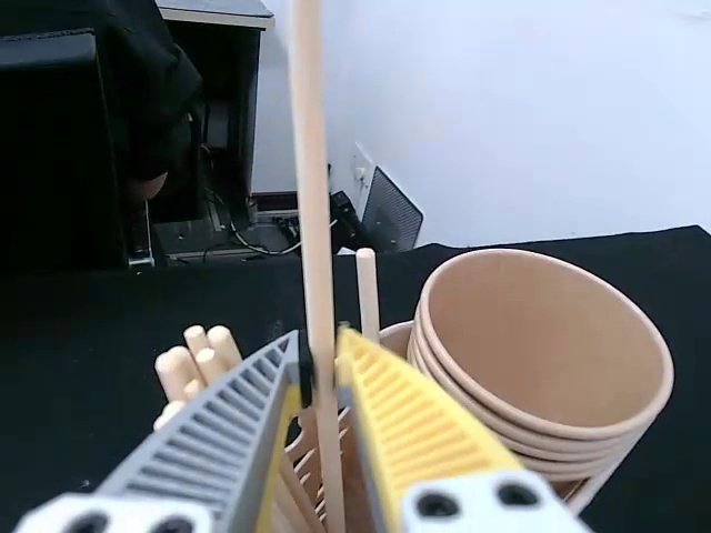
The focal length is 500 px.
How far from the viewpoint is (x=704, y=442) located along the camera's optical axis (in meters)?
0.357

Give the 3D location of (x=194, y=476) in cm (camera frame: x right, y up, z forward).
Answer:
(-2.3, -3.4, 8.0)

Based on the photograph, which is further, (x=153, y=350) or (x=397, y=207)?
(x=397, y=207)

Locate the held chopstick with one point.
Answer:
[312,167]

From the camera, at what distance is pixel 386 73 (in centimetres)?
133.0

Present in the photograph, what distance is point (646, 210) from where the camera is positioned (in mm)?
750

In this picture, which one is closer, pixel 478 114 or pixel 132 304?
pixel 132 304

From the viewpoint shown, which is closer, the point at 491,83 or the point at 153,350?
the point at 153,350

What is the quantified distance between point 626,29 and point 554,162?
0.229 meters

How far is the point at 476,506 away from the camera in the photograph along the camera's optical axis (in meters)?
0.071

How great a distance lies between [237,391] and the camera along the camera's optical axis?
0.333 feet

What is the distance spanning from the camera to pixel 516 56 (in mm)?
930

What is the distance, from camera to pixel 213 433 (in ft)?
0.291

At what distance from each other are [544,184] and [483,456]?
913 millimetres

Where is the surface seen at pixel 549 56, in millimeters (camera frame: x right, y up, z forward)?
(351, 347, 865)

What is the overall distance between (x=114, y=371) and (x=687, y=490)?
38.0 centimetres

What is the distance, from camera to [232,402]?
0.319 feet

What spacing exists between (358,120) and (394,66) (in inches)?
9.73
